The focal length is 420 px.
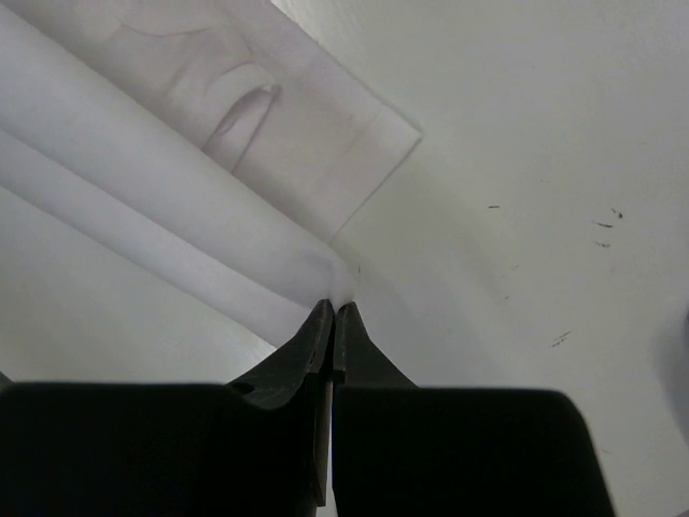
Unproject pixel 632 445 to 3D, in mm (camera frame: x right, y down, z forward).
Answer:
(233, 159, 350)

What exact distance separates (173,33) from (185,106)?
38 mm

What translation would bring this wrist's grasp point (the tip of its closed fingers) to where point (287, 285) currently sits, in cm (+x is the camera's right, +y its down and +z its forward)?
(-2.8, -0.3, 6.8)

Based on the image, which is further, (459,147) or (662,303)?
(662,303)

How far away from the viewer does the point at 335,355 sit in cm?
9.5

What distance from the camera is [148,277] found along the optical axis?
0.28 metres

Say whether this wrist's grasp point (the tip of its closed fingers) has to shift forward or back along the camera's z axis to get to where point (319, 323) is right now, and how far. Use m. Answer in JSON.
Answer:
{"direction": "back", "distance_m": 0.033}

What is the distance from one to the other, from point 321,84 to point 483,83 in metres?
0.10

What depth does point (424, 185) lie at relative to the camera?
0.27 metres

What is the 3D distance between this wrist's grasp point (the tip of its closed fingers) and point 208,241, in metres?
0.11

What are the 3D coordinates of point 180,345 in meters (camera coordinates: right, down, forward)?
(-0.121, 0.062, 0.292)

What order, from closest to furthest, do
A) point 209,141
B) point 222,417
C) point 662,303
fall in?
point 222,417 < point 209,141 < point 662,303

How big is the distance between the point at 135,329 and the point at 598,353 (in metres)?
0.34

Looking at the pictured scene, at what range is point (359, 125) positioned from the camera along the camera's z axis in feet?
0.83

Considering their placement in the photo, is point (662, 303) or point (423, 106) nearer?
point (423, 106)

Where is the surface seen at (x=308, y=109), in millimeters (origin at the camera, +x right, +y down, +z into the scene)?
(-27, -86, 248)

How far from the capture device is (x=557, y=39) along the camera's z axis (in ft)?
0.81

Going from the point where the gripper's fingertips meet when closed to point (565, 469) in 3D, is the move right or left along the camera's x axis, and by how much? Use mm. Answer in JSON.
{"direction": "right", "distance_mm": 21}

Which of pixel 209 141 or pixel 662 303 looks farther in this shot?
pixel 662 303

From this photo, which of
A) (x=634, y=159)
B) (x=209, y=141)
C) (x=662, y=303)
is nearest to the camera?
(x=209, y=141)

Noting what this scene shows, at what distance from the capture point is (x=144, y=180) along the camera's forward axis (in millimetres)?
222

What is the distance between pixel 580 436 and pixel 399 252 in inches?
9.87

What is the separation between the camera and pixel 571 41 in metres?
0.25

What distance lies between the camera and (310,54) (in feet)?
0.78

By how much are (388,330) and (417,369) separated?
4.1 centimetres

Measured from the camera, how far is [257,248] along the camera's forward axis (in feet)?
0.71

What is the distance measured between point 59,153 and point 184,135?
6.6 centimetres
